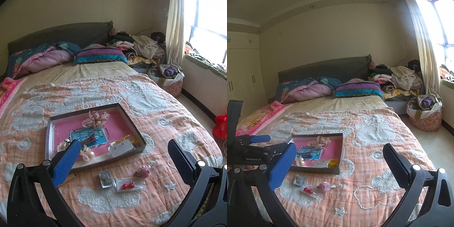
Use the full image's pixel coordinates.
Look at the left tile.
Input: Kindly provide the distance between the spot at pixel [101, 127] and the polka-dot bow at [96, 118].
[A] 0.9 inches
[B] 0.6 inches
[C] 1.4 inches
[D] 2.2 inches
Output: [D]
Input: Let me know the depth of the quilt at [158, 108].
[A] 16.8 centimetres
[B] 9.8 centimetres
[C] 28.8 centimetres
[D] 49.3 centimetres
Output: [D]
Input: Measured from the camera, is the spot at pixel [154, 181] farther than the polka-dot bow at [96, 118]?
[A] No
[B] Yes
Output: [A]
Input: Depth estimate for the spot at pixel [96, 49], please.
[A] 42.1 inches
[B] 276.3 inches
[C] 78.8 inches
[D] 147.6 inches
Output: [A]
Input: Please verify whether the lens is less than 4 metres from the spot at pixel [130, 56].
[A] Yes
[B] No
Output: [A]
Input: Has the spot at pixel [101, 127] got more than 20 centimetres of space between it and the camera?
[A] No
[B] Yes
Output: [B]
